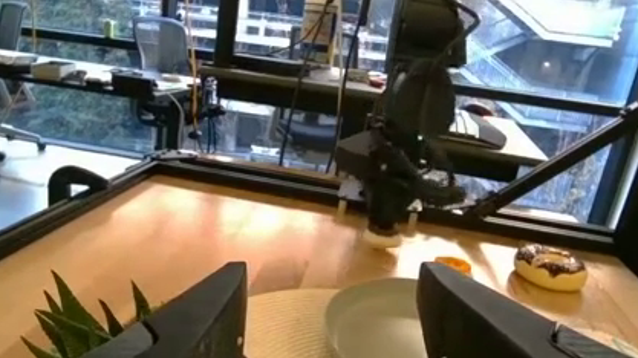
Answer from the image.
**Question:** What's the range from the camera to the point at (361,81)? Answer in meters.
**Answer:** 1.226 m

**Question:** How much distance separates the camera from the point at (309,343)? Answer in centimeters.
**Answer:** 41.0 cm

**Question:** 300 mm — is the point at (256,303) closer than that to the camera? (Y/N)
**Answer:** N

